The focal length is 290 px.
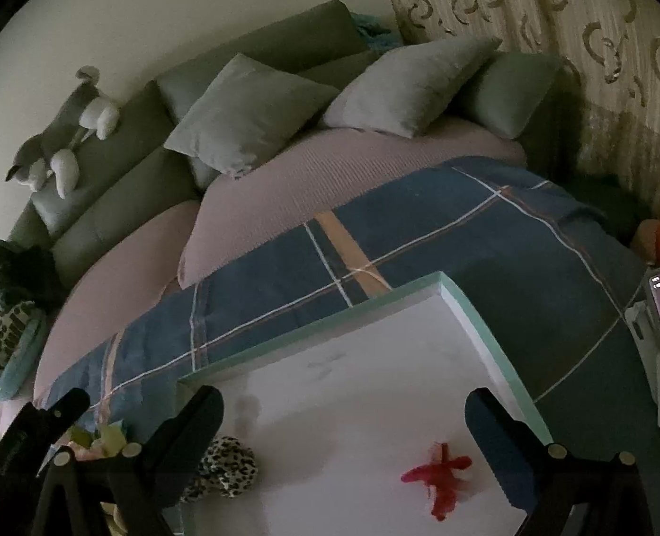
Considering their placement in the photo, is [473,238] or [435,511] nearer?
[435,511]

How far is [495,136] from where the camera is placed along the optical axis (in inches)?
20.74

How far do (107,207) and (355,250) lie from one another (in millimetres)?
1000

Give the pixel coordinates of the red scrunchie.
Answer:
(441,481)

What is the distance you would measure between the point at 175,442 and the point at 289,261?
1.100 ft

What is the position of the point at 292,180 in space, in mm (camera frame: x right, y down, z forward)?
(-78, -181, 583)

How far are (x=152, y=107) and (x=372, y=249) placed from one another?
3.500ft

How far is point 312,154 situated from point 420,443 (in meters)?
0.608

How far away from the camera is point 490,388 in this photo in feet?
0.629

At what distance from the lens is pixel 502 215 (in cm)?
30.2

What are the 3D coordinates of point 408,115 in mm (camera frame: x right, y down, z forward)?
(150, -305, 504)

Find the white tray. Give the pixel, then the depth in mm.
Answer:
(478,324), 207 mm

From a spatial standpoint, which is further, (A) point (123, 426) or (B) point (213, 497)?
(A) point (123, 426)

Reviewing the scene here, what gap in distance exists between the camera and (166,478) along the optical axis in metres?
0.056

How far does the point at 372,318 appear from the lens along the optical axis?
0.271 m

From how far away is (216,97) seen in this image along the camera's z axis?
730mm

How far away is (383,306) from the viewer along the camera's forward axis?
266mm

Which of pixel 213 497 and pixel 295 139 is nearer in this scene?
pixel 213 497

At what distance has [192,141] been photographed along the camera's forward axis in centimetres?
75.2
